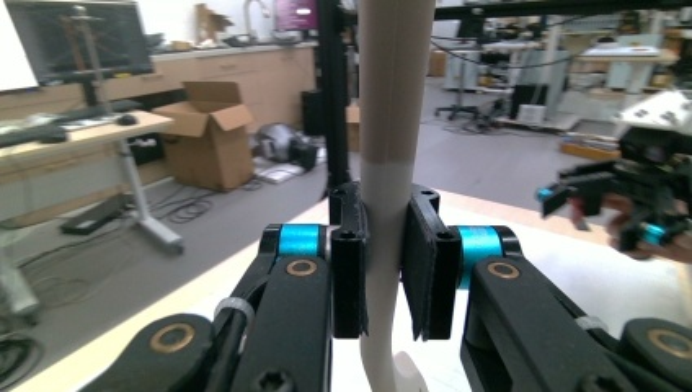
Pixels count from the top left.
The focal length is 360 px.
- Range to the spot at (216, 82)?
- 2.30 meters
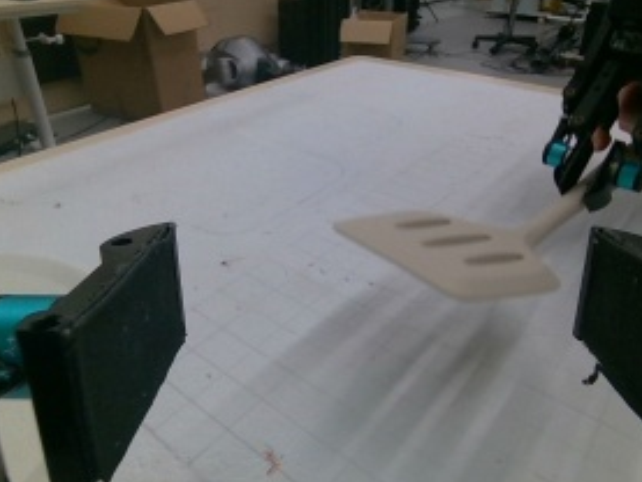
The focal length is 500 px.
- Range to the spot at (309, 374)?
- 0.23 meters
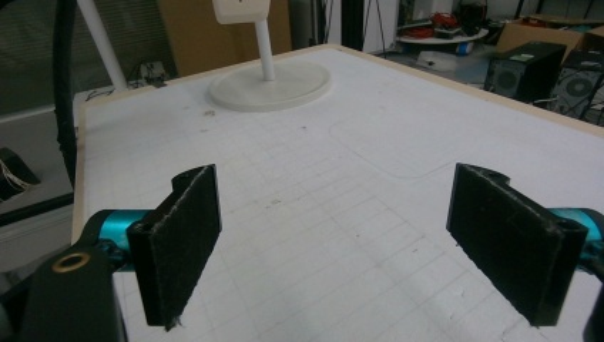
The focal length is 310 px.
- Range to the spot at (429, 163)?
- 0.32 meters
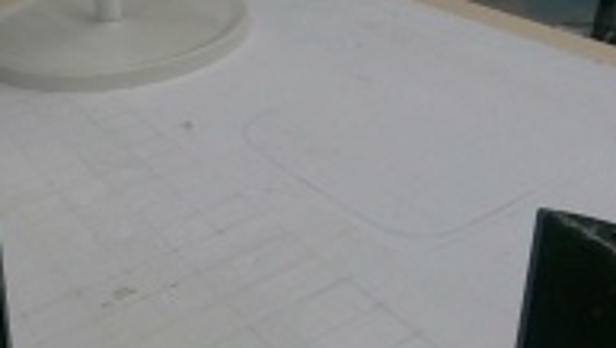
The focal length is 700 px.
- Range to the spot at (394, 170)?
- 0.36 meters
